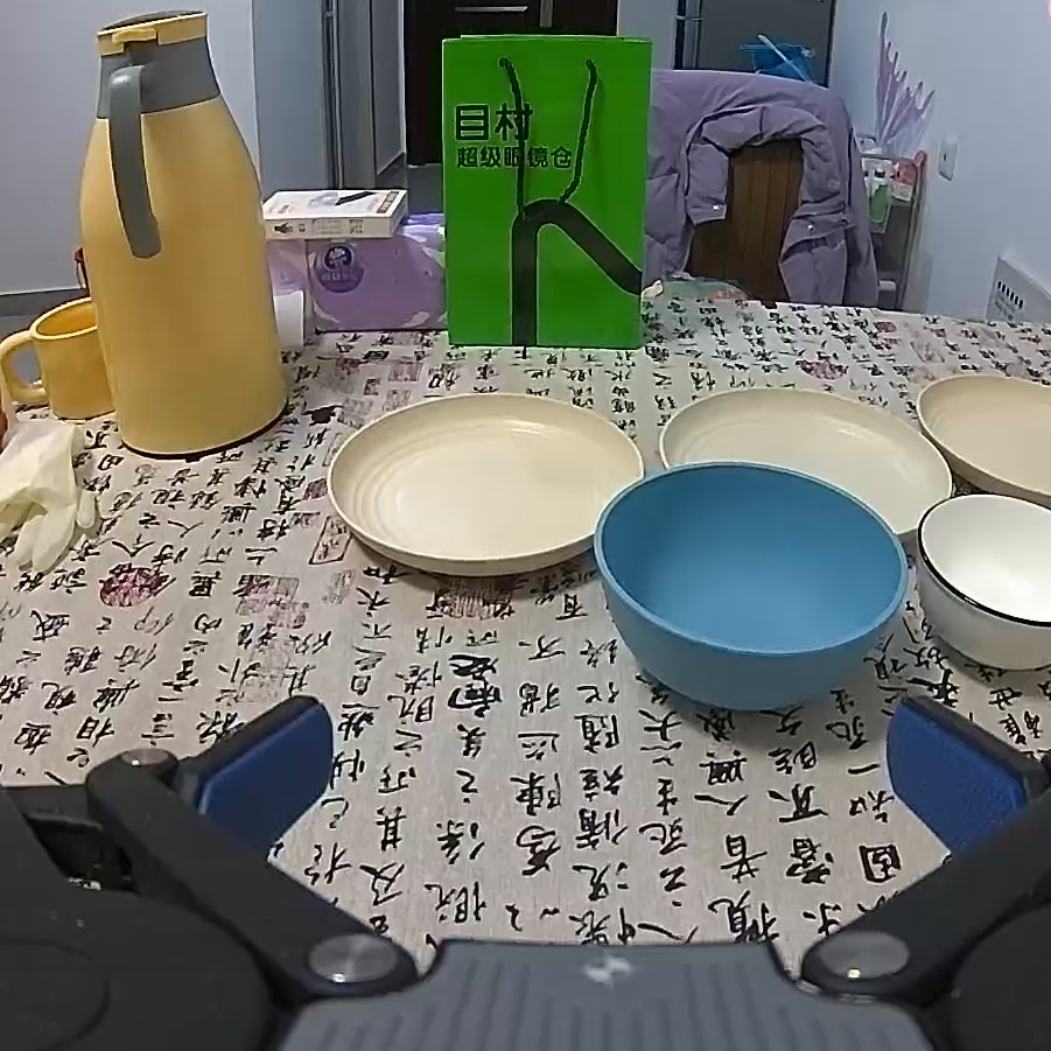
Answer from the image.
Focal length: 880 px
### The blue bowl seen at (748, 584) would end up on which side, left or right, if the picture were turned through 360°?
right

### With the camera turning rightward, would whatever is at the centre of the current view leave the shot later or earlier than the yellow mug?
later

